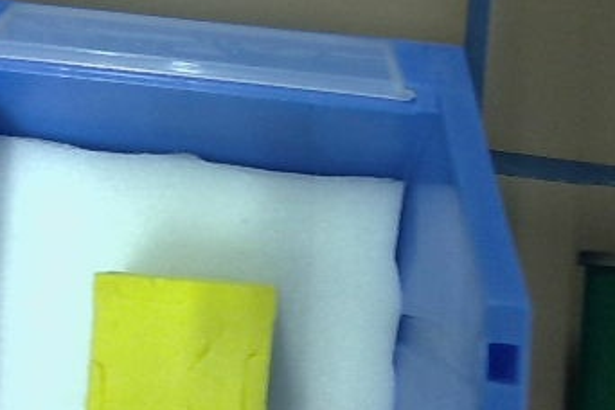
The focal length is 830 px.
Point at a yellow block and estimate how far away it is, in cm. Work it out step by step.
Position in the image: (182, 347)
Opposite edges: (91, 372), (267, 385)
Apparent size = sqrt((267 - 91)**2 + (385 - 372)**2) = 176 px
True size ~ 5.6 cm
Distance = focal length * true size / apparent size = 830 * 5.6 / 176 = 26.4 cm
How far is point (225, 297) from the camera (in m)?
0.269
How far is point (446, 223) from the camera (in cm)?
27.0
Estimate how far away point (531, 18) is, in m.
0.362
